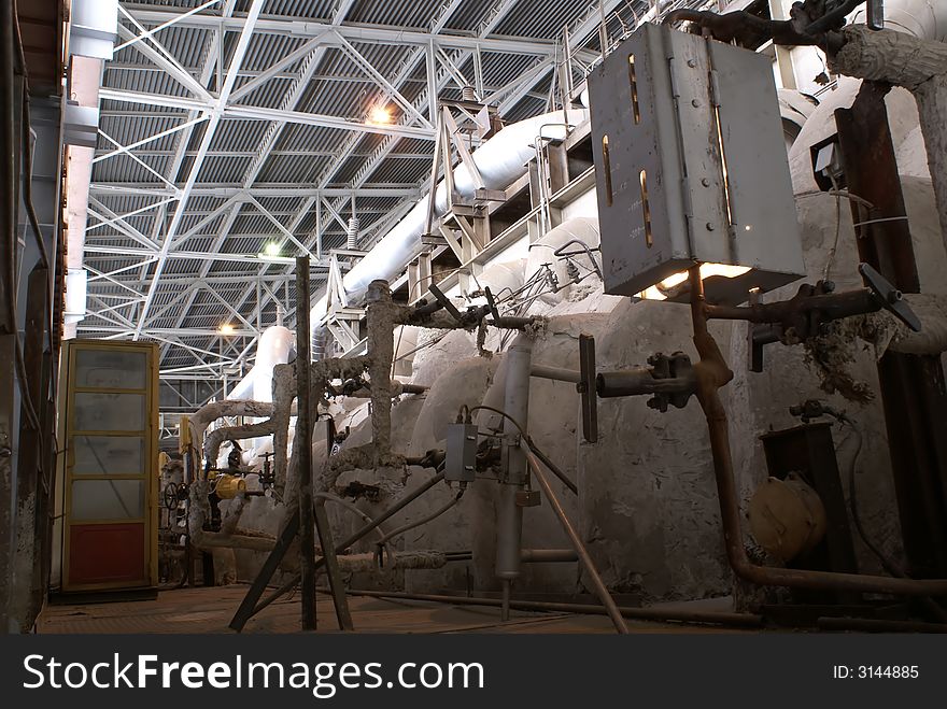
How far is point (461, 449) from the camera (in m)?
4.195
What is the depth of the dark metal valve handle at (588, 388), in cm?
288.9
